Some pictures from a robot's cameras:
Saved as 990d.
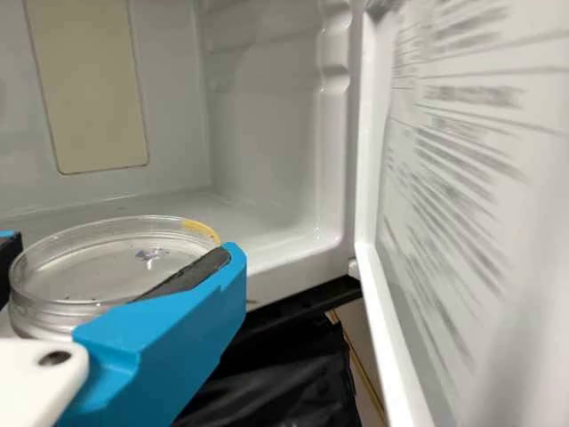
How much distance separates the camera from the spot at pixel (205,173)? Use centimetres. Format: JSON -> {"estimate_cm": 51.6}
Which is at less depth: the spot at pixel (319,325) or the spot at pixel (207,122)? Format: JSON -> {"estimate": "spot at pixel (319,325)"}
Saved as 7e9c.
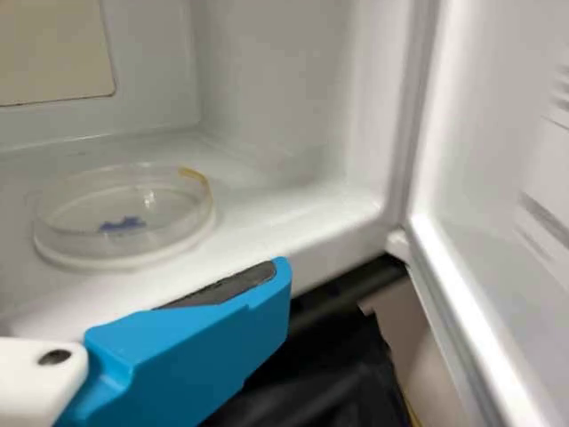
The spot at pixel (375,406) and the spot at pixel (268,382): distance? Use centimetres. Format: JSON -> {"estimate_cm": 6.9}
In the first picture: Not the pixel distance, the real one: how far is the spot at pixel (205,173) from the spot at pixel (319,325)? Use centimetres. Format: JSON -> {"estimate_cm": 25.6}
